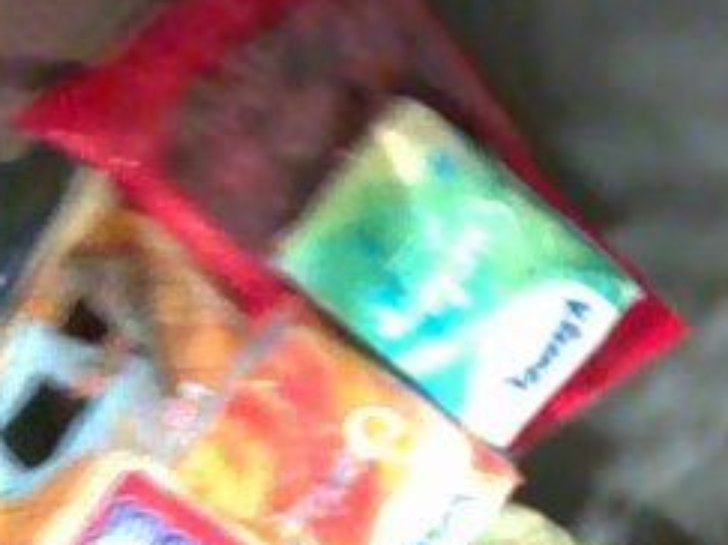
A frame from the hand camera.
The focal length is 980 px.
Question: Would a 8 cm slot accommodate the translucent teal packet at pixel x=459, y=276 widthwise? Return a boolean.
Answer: True

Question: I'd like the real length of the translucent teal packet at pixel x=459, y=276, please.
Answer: About 7.3 cm

